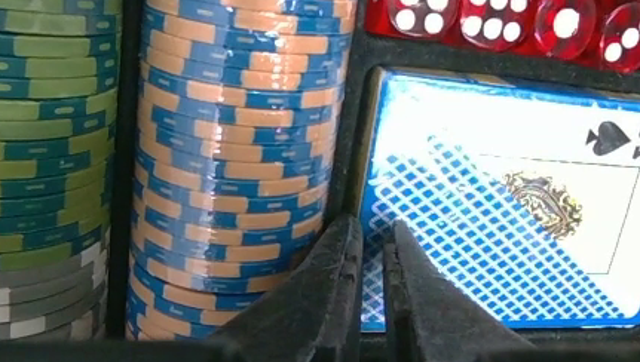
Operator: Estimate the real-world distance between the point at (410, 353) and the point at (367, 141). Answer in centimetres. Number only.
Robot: 7.0
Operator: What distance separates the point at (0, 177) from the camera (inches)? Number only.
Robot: 4.3
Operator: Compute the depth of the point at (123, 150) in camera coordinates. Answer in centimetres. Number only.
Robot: 13.1
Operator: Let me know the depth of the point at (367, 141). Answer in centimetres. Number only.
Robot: 14.0
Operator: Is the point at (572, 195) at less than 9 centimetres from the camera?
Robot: No.
